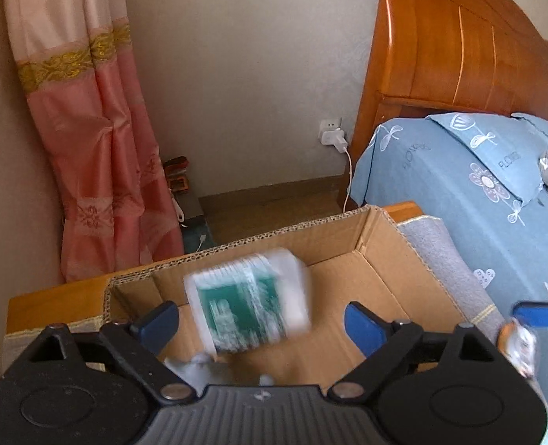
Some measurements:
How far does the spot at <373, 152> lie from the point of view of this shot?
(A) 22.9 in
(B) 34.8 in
(B)
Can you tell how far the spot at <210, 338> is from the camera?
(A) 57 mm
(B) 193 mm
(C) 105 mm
(B)
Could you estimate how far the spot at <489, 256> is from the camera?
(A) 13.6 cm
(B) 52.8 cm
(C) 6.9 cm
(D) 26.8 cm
(B)
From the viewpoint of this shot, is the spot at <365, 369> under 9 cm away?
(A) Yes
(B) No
(A)
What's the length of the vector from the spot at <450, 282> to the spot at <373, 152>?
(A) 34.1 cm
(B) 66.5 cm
(B)
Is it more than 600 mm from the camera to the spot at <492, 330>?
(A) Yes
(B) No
(B)
